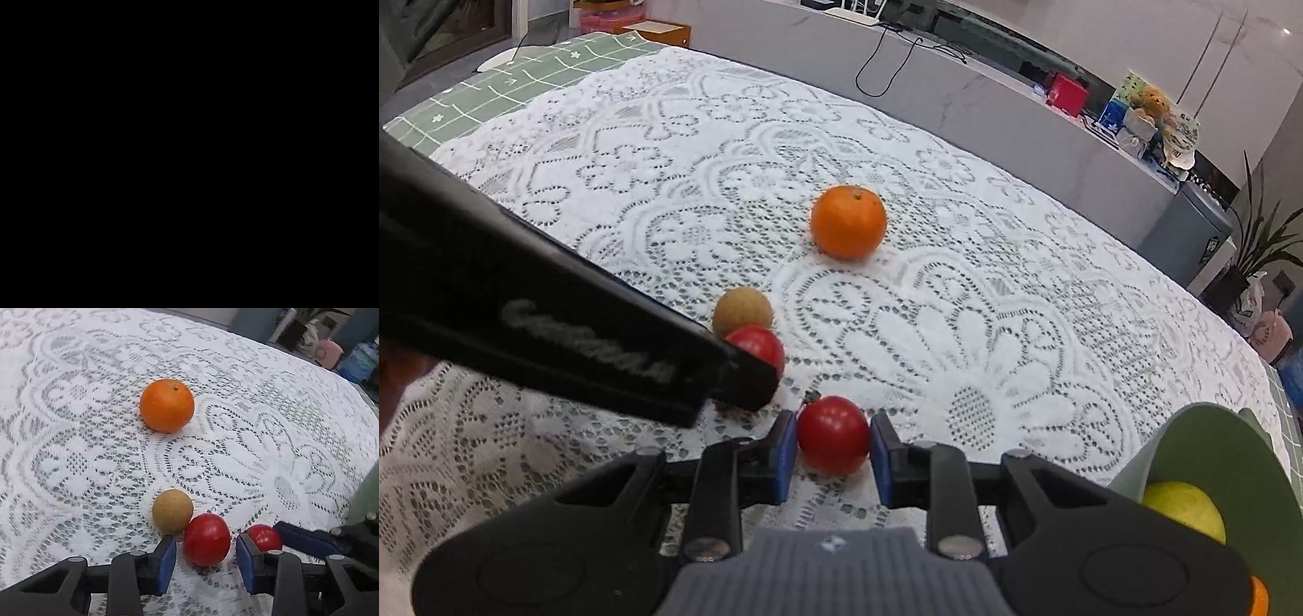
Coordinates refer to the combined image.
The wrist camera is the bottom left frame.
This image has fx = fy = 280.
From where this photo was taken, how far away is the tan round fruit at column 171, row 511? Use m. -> 0.167 meters
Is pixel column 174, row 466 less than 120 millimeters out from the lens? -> no
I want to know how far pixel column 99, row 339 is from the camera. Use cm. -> 28.5 centimeters
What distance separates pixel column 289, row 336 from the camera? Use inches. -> 72.8 inches
